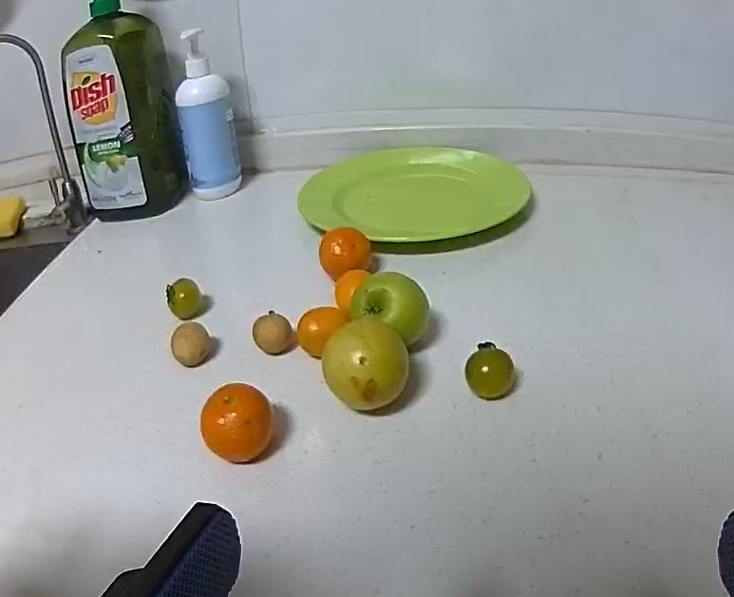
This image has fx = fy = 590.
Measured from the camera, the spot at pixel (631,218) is 50.9 cm away.
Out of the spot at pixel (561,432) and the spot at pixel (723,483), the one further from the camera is the spot at pixel (561,432).
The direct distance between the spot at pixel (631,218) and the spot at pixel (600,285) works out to 13.5 cm.
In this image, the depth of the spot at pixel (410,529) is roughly 26.2 cm.
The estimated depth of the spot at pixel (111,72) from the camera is 52.9 cm.
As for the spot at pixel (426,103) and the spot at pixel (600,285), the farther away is the spot at pixel (426,103).
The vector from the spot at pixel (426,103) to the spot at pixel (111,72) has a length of 34.7 cm.
